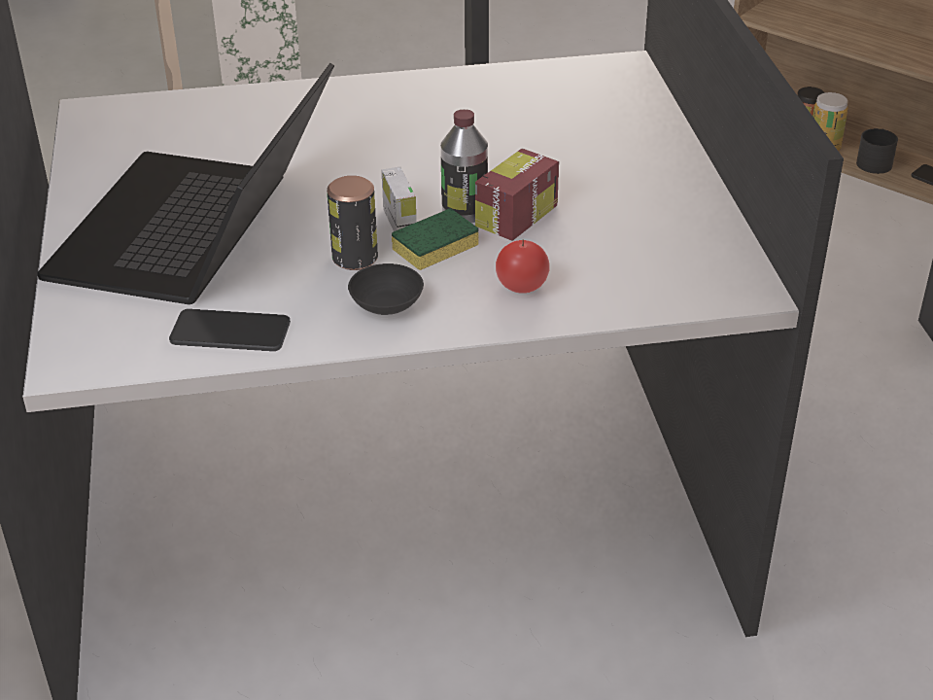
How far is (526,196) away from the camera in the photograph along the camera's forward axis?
6.761 ft

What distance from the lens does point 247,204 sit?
1.952 metres

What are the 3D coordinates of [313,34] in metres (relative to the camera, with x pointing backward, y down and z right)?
(-4.112, -0.915, -0.444)

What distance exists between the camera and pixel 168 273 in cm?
199.7

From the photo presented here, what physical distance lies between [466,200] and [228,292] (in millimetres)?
375

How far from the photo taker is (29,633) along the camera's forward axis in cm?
236.1

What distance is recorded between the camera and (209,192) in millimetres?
2166

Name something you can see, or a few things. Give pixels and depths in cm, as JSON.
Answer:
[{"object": "box", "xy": [516, 193], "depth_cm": 203.4}, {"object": "sponge", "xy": [434, 238], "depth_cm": 203.0}]

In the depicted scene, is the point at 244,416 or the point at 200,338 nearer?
the point at 200,338

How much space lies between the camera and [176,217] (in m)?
2.111

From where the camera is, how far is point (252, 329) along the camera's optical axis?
1.902 metres

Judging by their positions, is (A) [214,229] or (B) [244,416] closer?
(A) [214,229]

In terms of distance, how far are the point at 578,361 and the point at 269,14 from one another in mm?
1187

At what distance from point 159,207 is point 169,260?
14.5cm

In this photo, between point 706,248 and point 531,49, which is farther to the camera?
point 531,49

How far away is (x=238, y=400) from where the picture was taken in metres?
2.828

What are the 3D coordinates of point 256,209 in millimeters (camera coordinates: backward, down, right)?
(-2096, -208, -311)

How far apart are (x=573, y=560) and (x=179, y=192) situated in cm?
92.9
